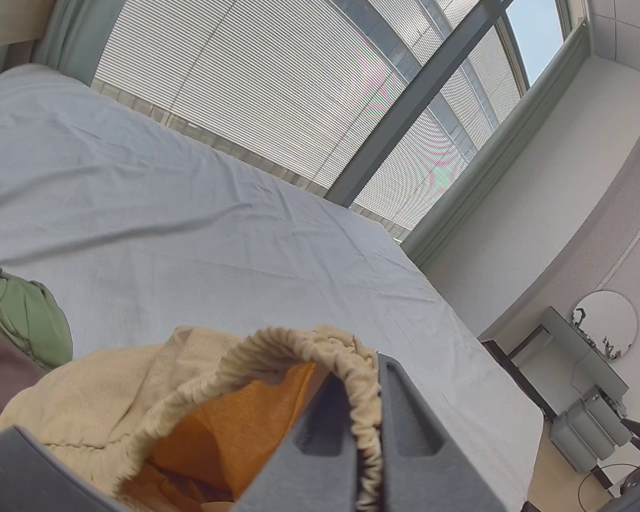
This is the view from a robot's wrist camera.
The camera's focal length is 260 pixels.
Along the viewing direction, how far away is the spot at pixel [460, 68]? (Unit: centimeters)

Looks like 115.8 centimeters.

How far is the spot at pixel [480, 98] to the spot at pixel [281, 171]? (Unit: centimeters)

approx 146.5 centimeters

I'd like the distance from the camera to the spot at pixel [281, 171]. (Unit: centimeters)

Depth: 132.6 centimeters.

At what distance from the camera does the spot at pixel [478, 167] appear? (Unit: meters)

1.554 meters.

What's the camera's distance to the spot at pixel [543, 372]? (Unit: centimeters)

I'd estimate 174.4 centimeters.

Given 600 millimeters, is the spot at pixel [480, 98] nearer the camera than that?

No.

